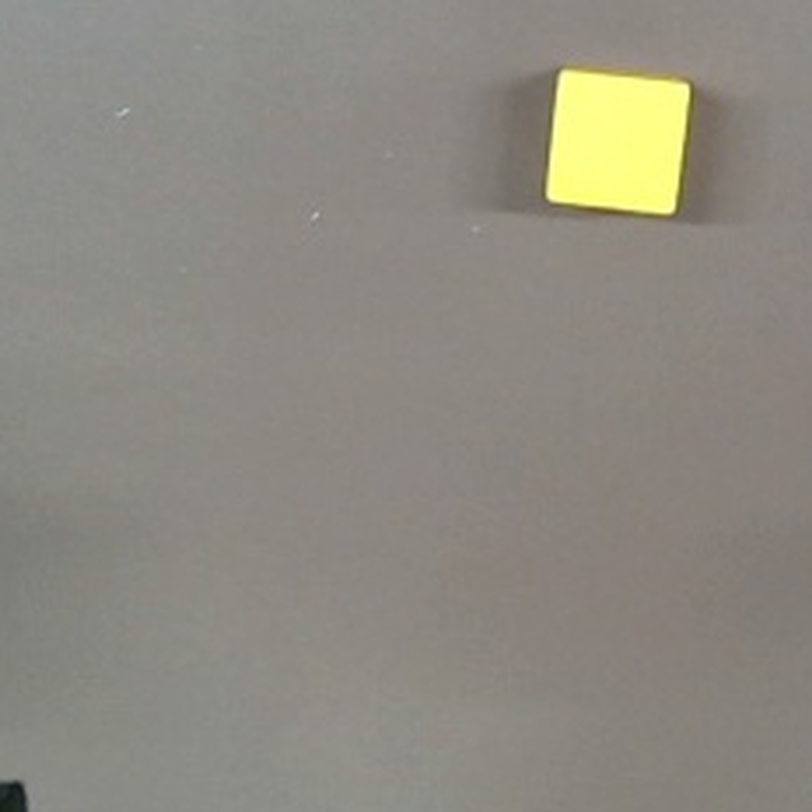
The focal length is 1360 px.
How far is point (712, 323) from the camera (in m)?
0.575
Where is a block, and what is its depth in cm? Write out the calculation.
Pixel: (617, 120)
Opposite edges: (611, 207), (625, 75)
Apparent size = √((625 - 611)² + (207 - 75)²) = 133 px
Real size ≈ 5.0 cm
Depth = focal length × real size / apparent size = 1360 × 5.0 / 133 = 51.1 cm
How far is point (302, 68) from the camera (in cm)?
55.6
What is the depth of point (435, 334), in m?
0.581
